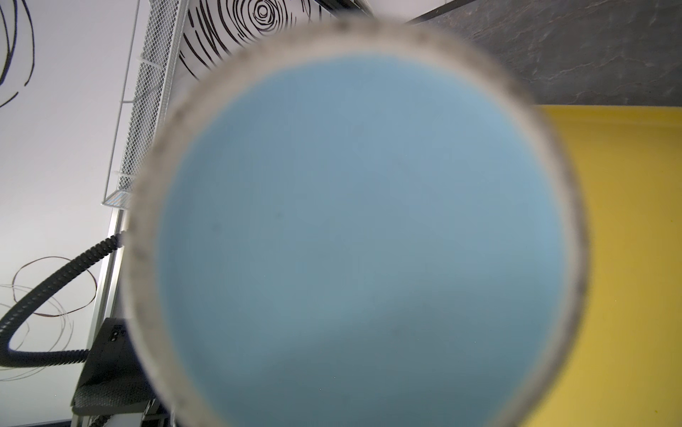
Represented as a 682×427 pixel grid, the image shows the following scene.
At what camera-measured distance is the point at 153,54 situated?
39.9 centimetres

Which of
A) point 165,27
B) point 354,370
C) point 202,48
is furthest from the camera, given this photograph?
point 202,48

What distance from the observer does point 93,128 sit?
418 mm

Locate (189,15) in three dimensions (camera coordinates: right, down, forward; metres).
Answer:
(-0.258, -0.330, 0.427)

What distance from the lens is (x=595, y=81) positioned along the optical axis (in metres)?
0.216

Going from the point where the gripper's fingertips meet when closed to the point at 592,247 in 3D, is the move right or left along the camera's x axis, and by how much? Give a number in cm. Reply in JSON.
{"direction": "right", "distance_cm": 21.1}

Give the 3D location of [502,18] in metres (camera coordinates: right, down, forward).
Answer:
(0.215, -0.230, 0.303)

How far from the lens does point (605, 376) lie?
0.174m

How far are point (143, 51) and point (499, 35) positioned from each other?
53.1 cm

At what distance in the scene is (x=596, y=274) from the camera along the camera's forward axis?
0.188 m

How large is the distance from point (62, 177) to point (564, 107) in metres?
0.719

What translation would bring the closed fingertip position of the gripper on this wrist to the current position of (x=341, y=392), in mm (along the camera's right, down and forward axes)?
(3, -5, -30)

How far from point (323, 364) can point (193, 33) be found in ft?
1.859

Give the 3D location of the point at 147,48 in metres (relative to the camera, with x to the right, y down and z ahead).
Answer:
(-0.307, -0.252, 0.392)

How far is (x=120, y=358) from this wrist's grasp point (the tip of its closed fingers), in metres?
0.190

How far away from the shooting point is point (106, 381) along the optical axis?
175 mm

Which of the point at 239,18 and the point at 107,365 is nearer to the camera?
the point at 107,365

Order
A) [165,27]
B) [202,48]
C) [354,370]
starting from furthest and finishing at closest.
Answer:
1. [202,48]
2. [165,27]
3. [354,370]

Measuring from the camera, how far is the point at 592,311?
0.610 ft

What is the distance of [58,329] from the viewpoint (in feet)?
1.593

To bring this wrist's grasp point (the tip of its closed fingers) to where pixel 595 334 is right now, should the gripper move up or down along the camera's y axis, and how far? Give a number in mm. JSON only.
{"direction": "down", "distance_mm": 37}

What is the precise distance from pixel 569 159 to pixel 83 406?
1.396ft

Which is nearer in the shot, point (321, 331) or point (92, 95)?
point (321, 331)

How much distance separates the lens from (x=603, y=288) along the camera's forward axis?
184mm

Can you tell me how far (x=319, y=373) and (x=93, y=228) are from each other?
23.60 inches

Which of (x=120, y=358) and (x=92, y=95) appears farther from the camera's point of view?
(x=92, y=95)

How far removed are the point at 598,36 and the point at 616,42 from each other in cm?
1.7
